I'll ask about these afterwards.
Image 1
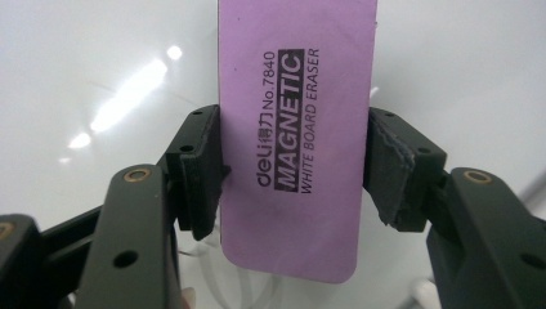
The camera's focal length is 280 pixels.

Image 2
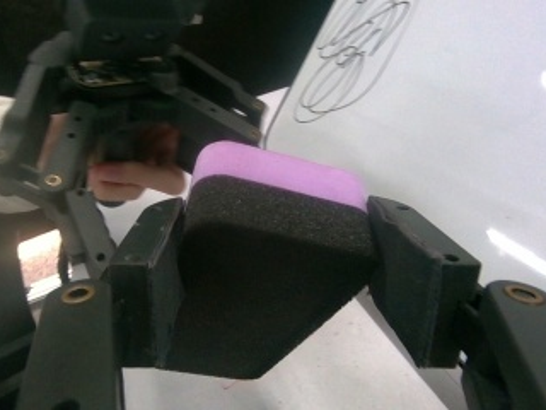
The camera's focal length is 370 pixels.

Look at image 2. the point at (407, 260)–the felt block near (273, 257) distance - 1.1 in
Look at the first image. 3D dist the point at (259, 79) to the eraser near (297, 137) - 0.9 in
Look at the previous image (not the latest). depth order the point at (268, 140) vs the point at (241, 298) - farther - The point at (241, 298)
